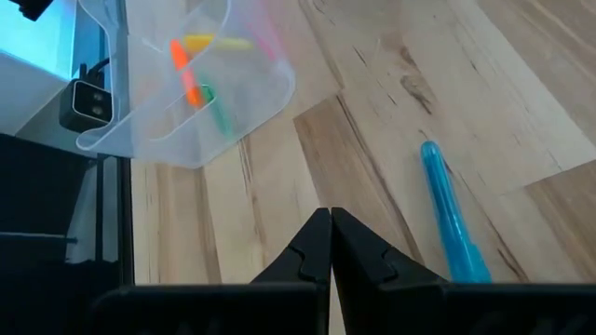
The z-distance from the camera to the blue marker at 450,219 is 14.9cm.
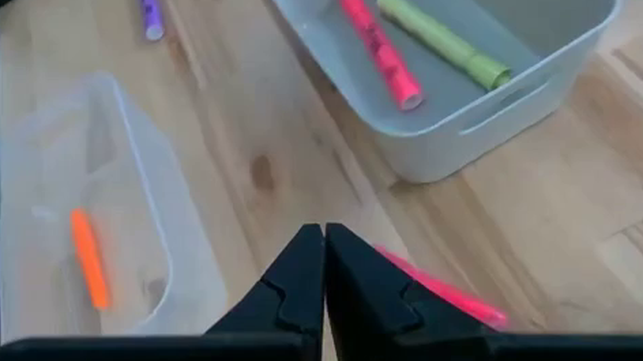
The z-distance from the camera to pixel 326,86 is 35.1cm.
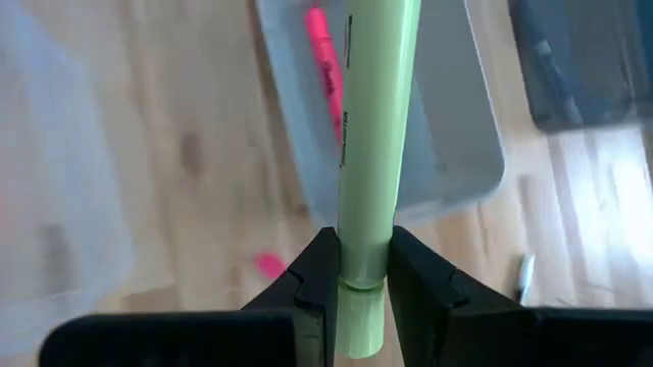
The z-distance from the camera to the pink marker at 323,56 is 27.0cm.
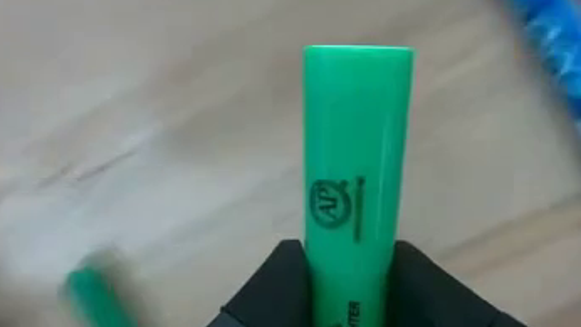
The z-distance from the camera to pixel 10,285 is 15.3cm.
